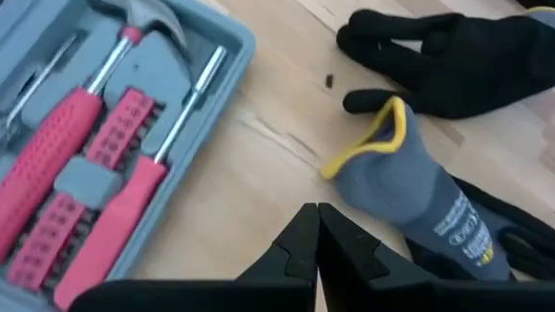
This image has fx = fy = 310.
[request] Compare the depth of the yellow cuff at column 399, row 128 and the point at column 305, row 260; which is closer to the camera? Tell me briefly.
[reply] The point at column 305, row 260, by the look of it.
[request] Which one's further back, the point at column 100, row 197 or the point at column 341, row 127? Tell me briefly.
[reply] The point at column 341, row 127 is farther.
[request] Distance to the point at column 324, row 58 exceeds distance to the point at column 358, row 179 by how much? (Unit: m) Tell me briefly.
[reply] 0.051 m behind.
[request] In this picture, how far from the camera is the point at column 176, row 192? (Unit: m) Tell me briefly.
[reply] Approximately 0.199 m.
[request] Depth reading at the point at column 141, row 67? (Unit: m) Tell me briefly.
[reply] Somewhere near 0.204 m.
